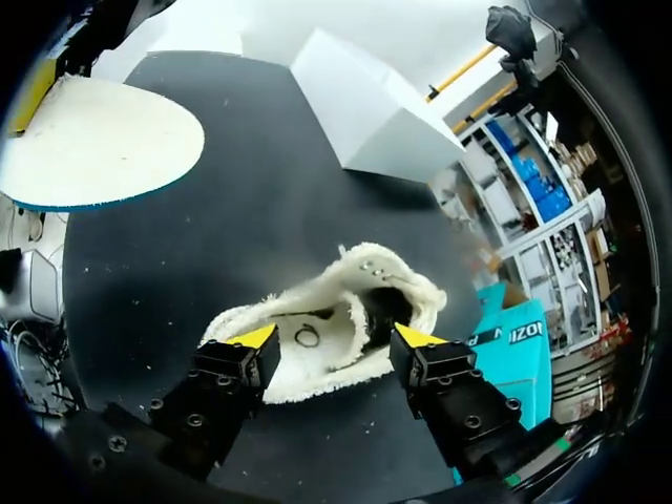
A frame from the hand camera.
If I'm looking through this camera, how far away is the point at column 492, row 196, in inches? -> 64.5 inches
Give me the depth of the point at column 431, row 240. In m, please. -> 0.411 meters
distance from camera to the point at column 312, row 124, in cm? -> 35.6 centimeters
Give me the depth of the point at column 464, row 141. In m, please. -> 1.798 meters
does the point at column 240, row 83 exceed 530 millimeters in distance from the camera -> No
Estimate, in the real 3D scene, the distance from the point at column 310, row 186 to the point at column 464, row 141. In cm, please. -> 225.6 centimeters
